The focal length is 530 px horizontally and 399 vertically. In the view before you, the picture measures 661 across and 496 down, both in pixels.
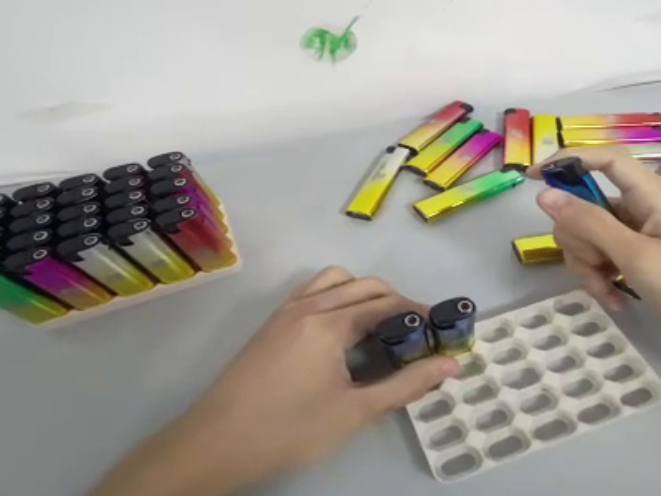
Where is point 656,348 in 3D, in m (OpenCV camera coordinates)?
(0.172, 0.070, 0.283)

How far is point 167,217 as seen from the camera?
0.952 feet

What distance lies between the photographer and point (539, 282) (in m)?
0.32

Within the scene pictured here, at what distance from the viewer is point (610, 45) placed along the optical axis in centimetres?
36.3

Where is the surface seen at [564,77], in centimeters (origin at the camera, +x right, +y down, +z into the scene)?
(19.3, -18.2, 38.7)

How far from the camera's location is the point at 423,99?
0.40 m

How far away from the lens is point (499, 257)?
327 millimetres

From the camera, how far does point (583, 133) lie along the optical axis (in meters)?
0.37

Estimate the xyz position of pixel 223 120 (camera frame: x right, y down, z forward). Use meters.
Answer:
(-0.088, -0.137, 0.429)

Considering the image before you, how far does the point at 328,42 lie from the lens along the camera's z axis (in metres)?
0.33

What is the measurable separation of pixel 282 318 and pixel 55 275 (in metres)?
0.12

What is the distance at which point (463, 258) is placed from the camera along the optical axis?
33.1 centimetres

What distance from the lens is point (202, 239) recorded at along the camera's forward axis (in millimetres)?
314
